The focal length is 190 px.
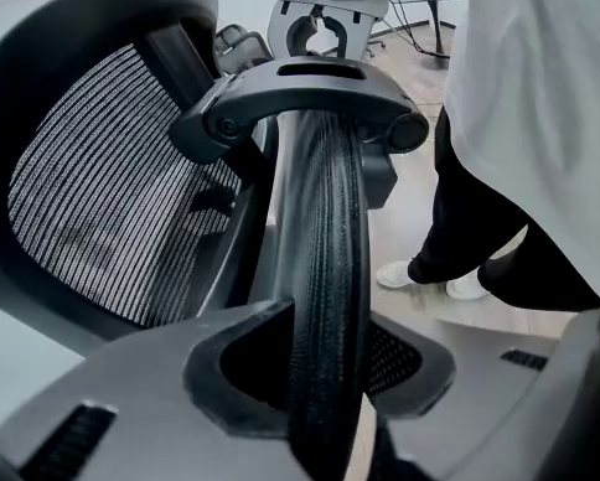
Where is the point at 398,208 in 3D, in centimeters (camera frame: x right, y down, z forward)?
(50.9, -15.5, 87.7)

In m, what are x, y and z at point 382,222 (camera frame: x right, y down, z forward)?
(0.422, -0.086, 0.900)

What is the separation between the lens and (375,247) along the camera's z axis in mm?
877

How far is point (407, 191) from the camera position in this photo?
2.885 ft

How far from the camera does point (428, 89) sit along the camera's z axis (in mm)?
1006

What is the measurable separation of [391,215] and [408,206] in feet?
0.33

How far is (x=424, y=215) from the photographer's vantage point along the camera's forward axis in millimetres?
795

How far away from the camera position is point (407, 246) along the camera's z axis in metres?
0.80

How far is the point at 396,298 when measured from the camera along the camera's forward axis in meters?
0.75

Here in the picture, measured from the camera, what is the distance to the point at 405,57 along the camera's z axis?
1.27 m

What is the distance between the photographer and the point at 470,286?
0.58m

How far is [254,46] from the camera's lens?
37.66 inches

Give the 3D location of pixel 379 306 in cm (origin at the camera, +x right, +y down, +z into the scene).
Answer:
(34.8, 30.3, 77.7)

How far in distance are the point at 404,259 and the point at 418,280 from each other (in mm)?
156
